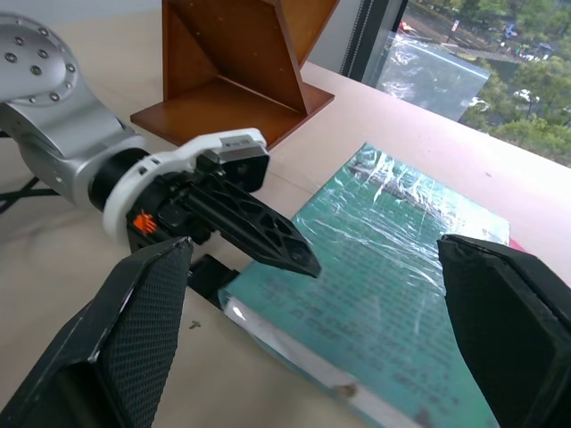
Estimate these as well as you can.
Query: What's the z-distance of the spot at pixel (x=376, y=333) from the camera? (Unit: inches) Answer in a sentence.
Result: Measured from the camera, the spot at pixel (x=376, y=333) is 8.2in away.
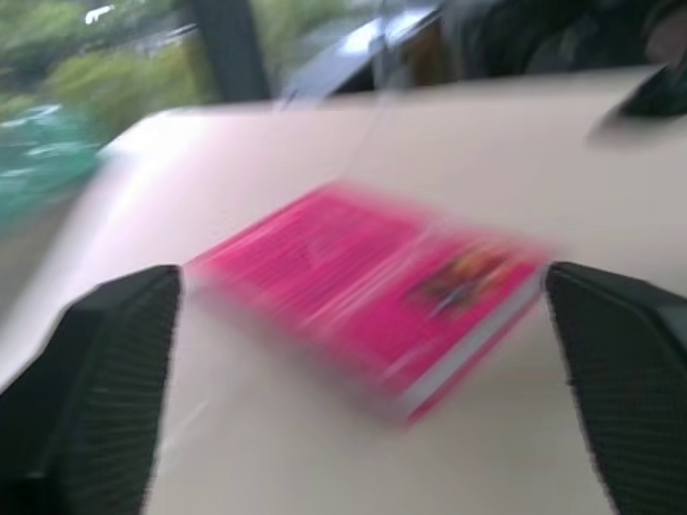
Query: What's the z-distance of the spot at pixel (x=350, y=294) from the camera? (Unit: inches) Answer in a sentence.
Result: Measured from the camera, the spot at pixel (x=350, y=294) is 16.3in away.
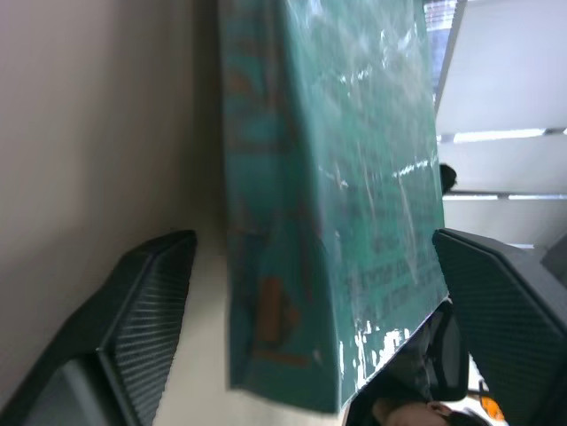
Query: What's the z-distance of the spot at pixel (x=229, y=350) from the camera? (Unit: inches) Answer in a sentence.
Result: Measured from the camera, the spot at pixel (x=229, y=350) is 3.3in away.
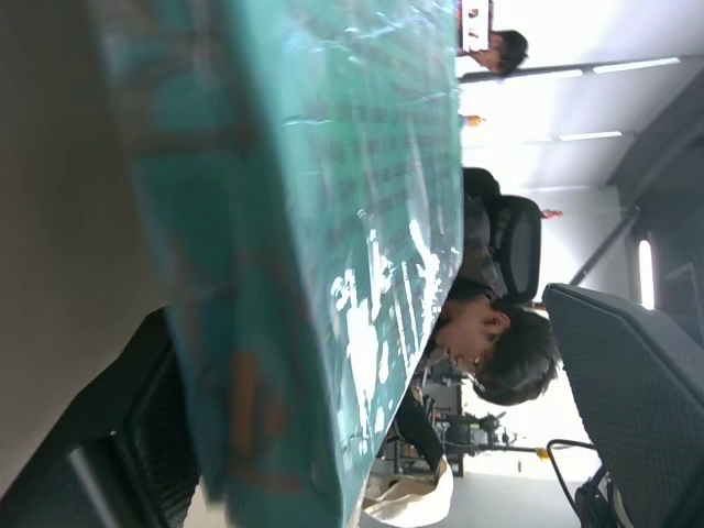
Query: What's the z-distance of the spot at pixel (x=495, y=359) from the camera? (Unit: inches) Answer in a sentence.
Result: Measured from the camera, the spot at pixel (x=495, y=359) is 35.0in away.
